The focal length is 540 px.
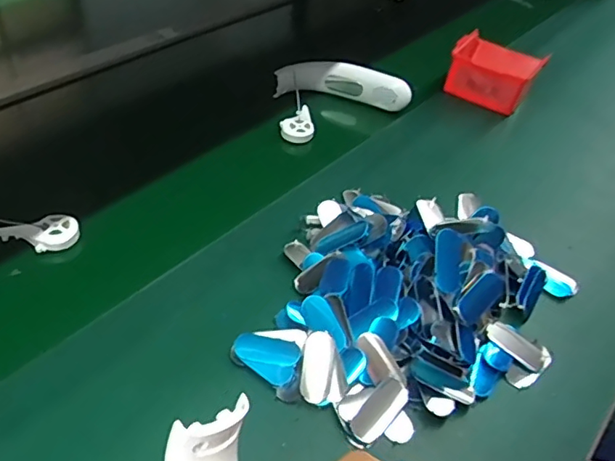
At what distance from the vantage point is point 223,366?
0.469 metres

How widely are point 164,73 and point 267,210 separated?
4.287 feet

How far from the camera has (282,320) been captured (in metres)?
0.504

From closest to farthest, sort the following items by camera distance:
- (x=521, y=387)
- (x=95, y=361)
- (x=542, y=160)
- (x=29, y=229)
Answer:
(x=95, y=361)
(x=521, y=387)
(x=29, y=229)
(x=542, y=160)

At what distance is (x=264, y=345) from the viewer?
0.476m

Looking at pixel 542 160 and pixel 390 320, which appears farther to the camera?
pixel 542 160

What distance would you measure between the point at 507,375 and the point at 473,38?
582mm

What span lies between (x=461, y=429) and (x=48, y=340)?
409mm

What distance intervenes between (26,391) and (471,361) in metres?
0.367

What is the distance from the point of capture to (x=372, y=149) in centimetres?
79.6

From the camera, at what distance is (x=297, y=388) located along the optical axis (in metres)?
0.457

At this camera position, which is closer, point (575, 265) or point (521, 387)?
point (521, 387)

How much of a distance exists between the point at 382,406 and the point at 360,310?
8.2 centimetres

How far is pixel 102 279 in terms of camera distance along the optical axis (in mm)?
589

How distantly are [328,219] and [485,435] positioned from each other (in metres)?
0.256

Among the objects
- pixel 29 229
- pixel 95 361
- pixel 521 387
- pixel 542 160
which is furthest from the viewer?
pixel 542 160

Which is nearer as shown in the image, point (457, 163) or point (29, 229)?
point (29, 229)

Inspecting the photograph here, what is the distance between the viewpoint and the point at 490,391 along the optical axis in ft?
1.564

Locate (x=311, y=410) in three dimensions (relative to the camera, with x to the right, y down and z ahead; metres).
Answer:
(0.003, 0.148, 0.447)

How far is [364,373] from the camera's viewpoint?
46.2 centimetres

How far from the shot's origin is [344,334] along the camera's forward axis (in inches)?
18.66

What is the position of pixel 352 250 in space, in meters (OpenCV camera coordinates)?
(0.045, 0.020, 0.551)

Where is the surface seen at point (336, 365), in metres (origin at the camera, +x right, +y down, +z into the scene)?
(0.024, 0.113, 0.458)
